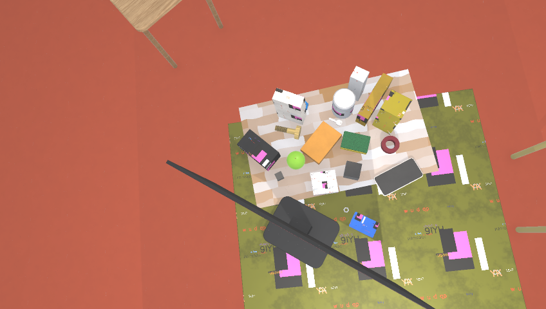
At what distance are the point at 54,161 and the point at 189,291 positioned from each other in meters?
1.159

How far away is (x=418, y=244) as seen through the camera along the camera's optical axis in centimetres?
119.6

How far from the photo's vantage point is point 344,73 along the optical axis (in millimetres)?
2165

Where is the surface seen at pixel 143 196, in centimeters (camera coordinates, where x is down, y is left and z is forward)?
(24.6, 75.6, 215.4)

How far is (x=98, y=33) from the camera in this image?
241.9cm

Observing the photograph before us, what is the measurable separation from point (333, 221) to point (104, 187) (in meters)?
1.537

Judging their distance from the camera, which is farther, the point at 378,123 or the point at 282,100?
the point at 378,123

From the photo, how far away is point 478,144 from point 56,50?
2.511m

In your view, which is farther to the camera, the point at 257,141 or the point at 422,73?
the point at 422,73

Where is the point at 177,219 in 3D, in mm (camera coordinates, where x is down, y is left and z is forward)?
(371, 543, 2102)

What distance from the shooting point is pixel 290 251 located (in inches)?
48.36

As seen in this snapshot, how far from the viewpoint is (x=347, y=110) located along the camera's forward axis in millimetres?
1221

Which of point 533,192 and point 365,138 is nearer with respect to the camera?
point 365,138

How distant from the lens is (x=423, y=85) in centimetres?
209.6

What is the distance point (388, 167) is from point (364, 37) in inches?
47.50

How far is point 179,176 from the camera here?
2153mm

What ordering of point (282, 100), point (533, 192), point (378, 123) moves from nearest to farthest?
point (282, 100), point (378, 123), point (533, 192)

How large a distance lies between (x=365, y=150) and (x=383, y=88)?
21.3cm

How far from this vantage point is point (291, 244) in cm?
123.2

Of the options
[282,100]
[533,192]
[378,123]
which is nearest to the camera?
[282,100]

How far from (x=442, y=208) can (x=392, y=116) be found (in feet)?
1.173

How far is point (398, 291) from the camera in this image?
27.70 inches

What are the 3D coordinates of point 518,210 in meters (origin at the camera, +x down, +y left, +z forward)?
(0.287, -1.264, 1.903)
